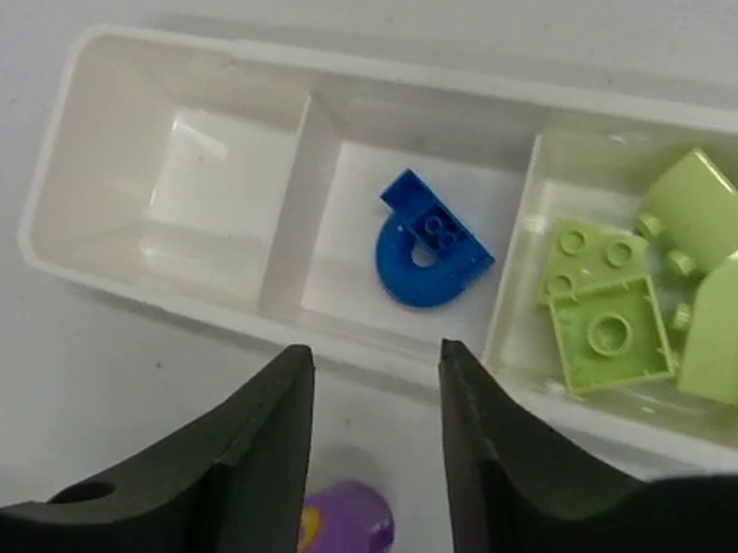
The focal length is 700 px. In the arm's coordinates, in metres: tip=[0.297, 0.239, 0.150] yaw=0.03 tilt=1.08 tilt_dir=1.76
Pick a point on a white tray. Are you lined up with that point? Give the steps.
White tray: pixel (211, 174)
Going straight down, the gripper lands at: (483, 373)
Gap right in the image: about -0.117 m
Gap up in the image: about 0.091 m
Image right, in the arm's axes = (cos(yaw), sin(yaw)) = (cos(0.03), sin(0.03)) = (1.000, 0.030)
Image up, in the arm's axes = (-sin(yaw), cos(yaw)) = (-0.030, 1.000)
Move = gap right * image right + gap up * image up = -0.117 * (1.000, 0.030) + 0.091 * (-0.030, 1.000) = (-0.120, 0.087) m
Target = tip + move = (0.297, 0.239) + (-0.120, 0.087) = (0.177, 0.326) m
Length of the move = sqrt((-0.120)^2 + 0.087^2) = 0.148 m
Lined up (within 0.02 m)? 0.148 >= 0.02, so no
